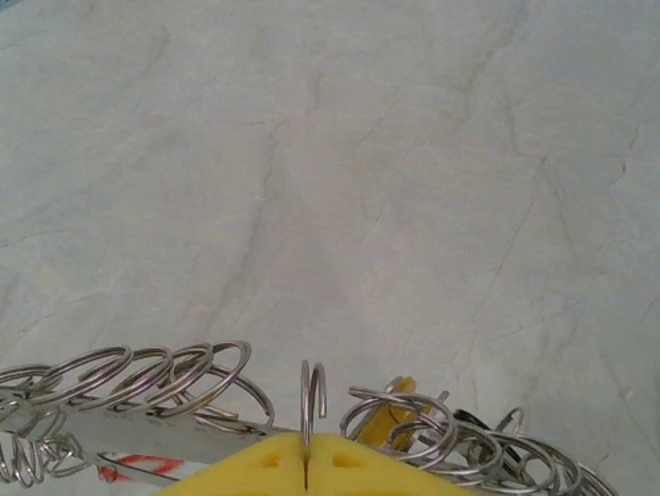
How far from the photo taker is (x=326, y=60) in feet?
1.36

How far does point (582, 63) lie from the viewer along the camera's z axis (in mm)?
420

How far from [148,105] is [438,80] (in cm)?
22.0

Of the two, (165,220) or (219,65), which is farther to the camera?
(219,65)

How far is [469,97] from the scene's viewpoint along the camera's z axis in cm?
39.7

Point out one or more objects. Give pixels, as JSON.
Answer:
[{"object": "keyring", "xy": [312, 388]}]

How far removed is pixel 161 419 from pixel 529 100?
37.1cm

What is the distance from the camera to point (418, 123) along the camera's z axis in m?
0.38

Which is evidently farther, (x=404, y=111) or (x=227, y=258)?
(x=404, y=111)

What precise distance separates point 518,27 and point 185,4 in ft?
0.92

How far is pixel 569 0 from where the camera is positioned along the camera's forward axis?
1.515ft

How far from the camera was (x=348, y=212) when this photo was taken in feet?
1.11

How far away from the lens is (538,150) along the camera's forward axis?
37.2 cm

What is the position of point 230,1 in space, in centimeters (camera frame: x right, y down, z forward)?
(-8.6, -21.1, 44.8)

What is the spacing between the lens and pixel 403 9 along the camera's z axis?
1.472ft

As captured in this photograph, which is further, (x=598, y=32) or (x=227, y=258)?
(x=598, y=32)

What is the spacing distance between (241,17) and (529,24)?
0.785 ft

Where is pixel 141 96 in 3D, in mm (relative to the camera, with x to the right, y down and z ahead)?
(-142, -114, 388)
